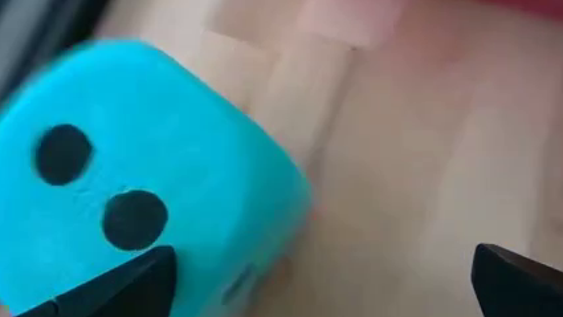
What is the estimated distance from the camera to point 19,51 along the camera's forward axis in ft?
0.690

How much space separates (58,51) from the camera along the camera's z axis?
0.690ft

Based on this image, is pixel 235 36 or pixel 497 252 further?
pixel 235 36

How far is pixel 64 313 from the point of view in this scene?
6.8 cm

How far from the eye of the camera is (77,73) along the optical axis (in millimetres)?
118

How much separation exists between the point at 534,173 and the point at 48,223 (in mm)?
170

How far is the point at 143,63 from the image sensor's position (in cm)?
11.7

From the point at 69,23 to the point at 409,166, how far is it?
0.174 metres

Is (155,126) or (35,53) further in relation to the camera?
(35,53)

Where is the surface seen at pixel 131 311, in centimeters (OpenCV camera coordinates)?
(-2.9, 2.9, 8.1)

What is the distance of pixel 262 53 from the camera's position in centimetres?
19.8

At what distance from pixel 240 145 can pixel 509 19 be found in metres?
0.141

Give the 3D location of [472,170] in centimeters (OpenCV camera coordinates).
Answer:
(7.7, 0.5, 17.1)

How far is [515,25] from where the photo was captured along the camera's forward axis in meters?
0.183

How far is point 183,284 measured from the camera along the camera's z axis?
105 mm

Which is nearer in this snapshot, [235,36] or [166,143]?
[166,143]

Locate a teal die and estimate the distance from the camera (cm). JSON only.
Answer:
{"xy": [111, 243], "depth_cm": 10.4}

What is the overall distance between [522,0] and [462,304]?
0.418 feet
